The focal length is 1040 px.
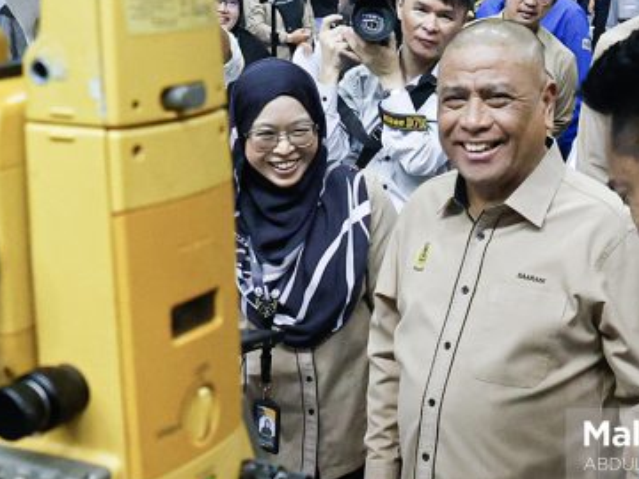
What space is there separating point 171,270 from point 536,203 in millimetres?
1053

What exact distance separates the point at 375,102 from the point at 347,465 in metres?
1.32

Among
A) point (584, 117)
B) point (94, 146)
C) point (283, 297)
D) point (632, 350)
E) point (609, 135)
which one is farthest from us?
point (584, 117)

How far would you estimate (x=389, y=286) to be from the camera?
6.66ft

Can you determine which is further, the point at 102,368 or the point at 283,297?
the point at 283,297

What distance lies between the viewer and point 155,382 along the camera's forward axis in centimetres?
92

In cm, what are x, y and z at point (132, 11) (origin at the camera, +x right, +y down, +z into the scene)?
(-15, -19, 87)

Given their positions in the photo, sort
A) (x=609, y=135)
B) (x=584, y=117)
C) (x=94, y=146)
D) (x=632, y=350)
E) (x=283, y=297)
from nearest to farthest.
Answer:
1. (x=94, y=146)
2. (x=609, y=135)
3. (x=632, y=350)
4. (x=283, y=297)
5. (x=584, y=117)

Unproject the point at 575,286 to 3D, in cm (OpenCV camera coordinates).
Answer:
(44, 8, 175)

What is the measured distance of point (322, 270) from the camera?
2.17 m

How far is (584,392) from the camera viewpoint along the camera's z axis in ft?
5.86

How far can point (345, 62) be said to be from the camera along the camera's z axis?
3.26 meters

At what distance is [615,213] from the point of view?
5.93ft

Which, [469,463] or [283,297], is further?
[283,297]

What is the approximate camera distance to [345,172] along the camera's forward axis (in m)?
2.31

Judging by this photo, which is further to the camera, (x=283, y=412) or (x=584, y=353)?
(x=283, y=412)

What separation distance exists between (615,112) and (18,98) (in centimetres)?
74

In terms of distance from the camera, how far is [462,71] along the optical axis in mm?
1918

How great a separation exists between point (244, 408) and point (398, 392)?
953 mm

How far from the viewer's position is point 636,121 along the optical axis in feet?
4.15

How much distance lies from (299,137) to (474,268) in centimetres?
55

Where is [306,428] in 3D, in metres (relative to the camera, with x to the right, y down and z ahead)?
(-0.03, 0.40, 2.20)

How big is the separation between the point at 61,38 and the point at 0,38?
25 cm
